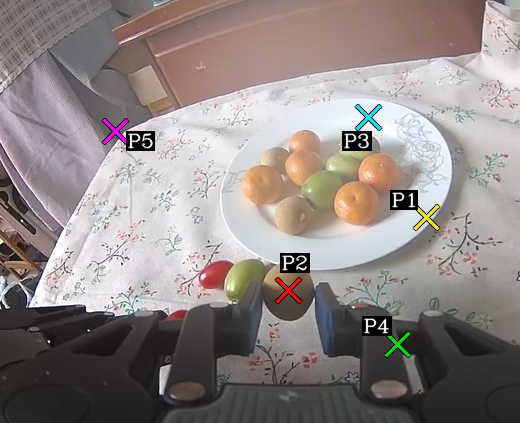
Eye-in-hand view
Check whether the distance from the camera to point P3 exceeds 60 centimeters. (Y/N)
N
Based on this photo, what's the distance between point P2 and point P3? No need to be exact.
24 centimeters
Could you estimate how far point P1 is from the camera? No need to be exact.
22 centimeters
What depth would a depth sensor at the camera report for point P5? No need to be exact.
63 centimeters
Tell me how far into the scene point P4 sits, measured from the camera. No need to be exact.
7 centimeters
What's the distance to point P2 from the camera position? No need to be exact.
13 centimeters
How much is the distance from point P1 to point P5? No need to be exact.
60 centimeters
